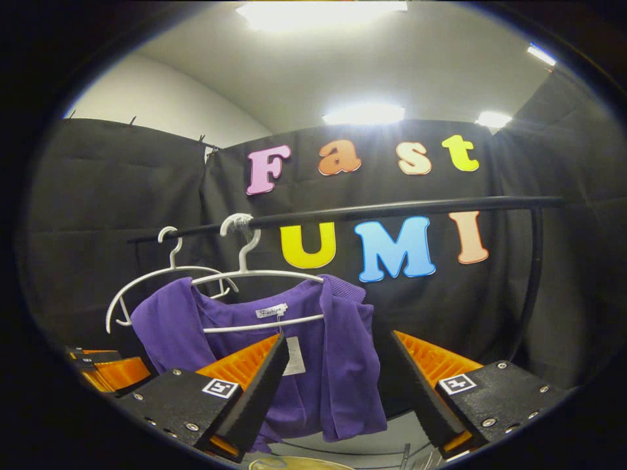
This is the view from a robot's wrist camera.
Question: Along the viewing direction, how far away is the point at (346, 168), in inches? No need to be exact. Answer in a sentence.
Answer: The point at (346, 168) is at a depth of 41 in.

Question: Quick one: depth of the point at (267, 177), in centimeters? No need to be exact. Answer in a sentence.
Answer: The distance between the lens and the point at (267, 177) is 116 cm.

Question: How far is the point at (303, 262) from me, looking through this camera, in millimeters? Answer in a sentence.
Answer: The range from the camera to the point at (303, 262) is 1028 mm.

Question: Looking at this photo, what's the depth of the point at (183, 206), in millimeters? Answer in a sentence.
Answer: The distance between the lens and the point at (183, 206) is 1082 mm.

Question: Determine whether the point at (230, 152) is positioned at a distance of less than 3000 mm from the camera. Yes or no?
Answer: yes

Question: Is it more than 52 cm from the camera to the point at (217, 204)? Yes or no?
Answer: yes

